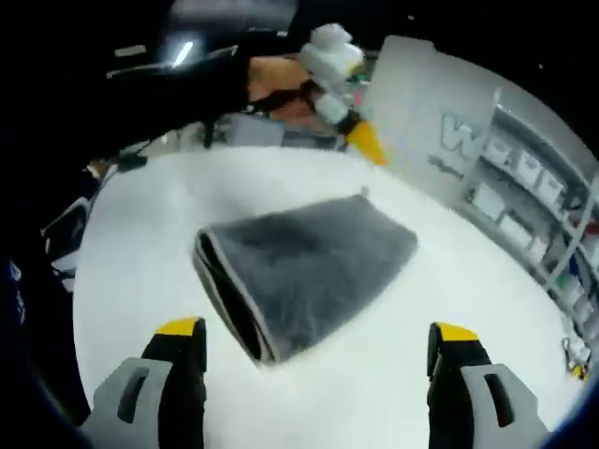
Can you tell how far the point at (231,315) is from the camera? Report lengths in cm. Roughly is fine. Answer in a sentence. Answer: From the viewpoint of this photo, the point at (231,315) is 16 cm away.
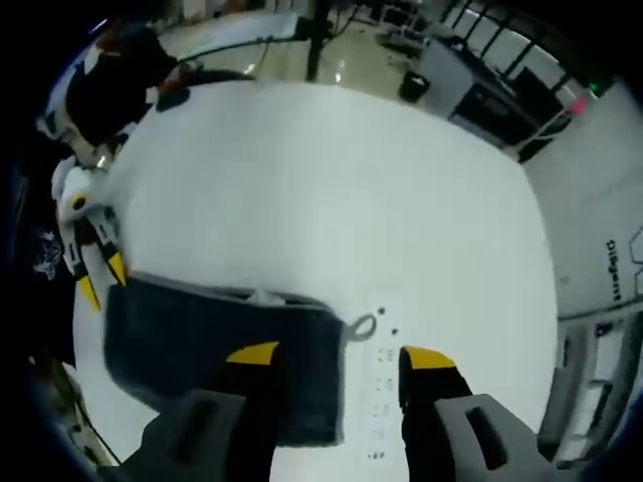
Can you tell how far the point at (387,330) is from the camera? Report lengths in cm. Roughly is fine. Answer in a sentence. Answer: From the viewpoint of this photo, the point at (387,330) is 27 cm away.
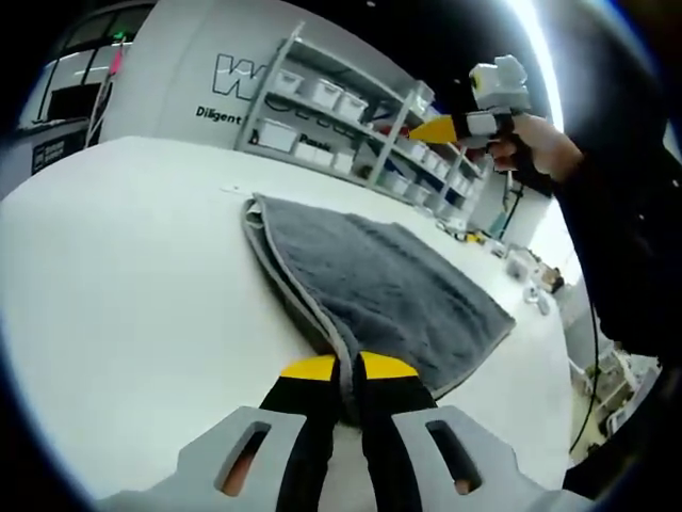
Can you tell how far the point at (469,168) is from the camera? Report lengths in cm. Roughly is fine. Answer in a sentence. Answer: From the viewpoint of this photo, the point at (469,168) is 361 cm away.
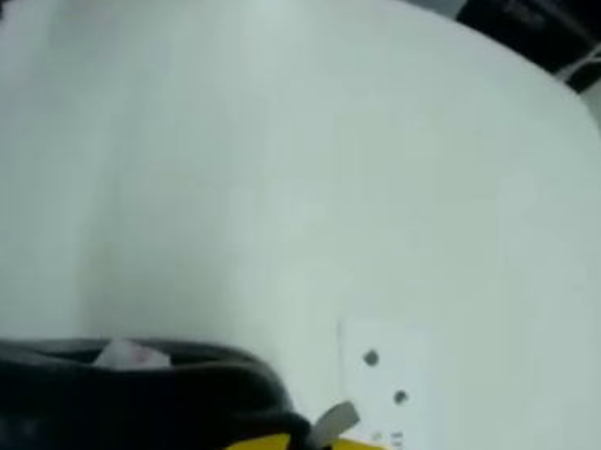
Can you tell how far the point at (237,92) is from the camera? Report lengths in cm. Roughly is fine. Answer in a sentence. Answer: From the viewpoint of this photo, the point at (237,92) is 27 cm away.
